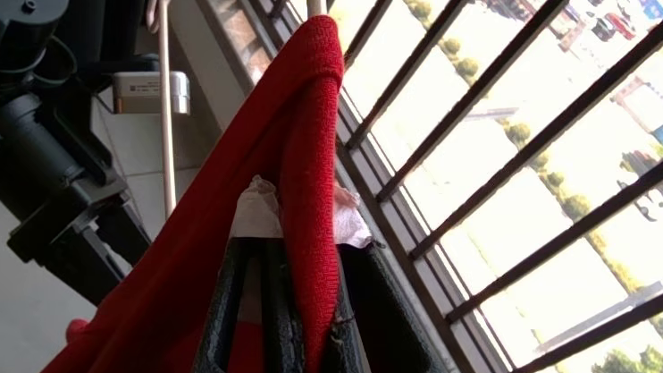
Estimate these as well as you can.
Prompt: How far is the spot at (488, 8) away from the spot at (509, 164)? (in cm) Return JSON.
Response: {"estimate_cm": 24.1}

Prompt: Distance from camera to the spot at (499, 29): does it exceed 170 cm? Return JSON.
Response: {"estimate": false}

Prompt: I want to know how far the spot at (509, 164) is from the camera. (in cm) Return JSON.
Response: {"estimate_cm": 92.5}

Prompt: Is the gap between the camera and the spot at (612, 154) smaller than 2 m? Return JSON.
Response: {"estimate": true}

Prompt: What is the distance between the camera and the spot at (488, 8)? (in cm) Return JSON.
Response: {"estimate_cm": 94.6}

